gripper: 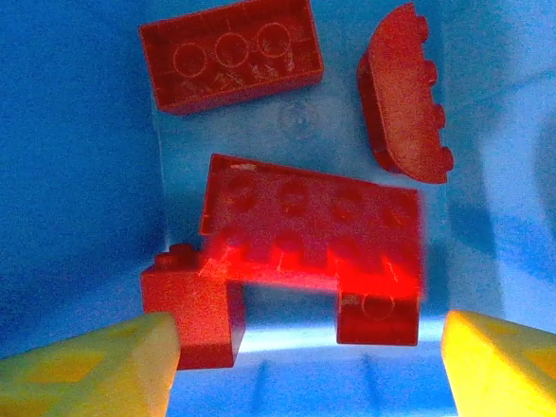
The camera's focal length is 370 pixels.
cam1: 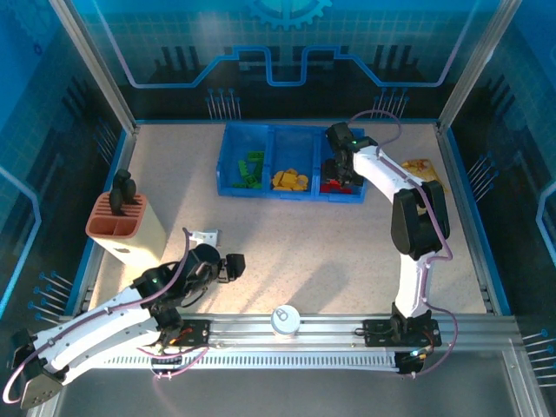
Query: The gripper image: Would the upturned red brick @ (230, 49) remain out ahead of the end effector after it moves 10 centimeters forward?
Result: no
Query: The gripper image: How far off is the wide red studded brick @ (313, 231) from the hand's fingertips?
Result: 3.3 centimeters in a straight line.
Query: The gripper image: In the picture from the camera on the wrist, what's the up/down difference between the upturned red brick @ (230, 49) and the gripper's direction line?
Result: It's 5.9 centimeters up.
